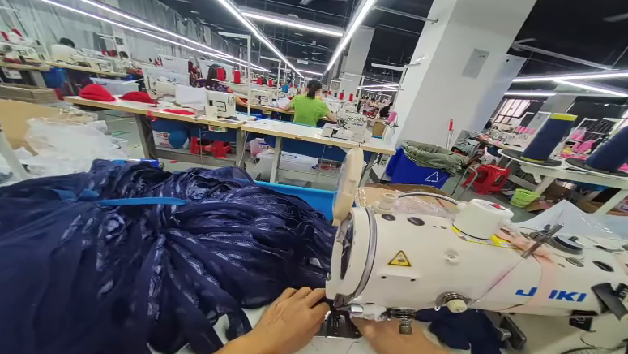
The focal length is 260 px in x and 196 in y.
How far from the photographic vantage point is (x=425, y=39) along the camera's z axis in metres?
2.61

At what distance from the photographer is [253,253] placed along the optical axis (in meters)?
0.34

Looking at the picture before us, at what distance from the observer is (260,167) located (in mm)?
2856

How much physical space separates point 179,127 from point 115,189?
1809mm

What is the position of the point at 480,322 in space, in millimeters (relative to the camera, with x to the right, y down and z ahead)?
(267, 305, 346)

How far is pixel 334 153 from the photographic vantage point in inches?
89.90

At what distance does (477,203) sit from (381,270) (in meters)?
0.13

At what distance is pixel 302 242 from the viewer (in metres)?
0.43

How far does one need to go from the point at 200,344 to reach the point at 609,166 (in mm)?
803

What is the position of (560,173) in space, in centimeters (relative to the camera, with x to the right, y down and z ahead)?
(51.7, -1.1, 51.4)

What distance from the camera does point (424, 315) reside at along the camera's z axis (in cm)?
34.0

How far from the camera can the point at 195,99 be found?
1.95 meters

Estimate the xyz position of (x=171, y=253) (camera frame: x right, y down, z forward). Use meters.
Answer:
(-0.178, 0.127, 0.316)

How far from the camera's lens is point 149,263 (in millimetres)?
272

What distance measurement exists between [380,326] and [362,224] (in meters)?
0.20

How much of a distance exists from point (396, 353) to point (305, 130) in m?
1.95

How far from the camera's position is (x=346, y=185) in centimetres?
26.3
